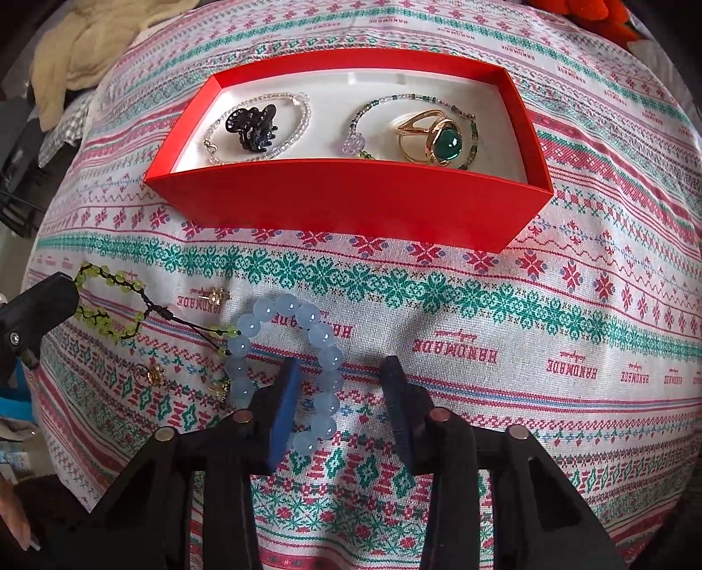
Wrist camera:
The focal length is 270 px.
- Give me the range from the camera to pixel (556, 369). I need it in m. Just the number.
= 0.102
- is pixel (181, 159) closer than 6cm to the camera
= No
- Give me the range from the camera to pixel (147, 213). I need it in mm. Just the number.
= 151
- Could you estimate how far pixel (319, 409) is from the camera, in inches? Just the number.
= 4.7
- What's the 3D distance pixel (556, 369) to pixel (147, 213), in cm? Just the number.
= 27.4
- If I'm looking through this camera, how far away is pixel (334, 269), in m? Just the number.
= 0.128
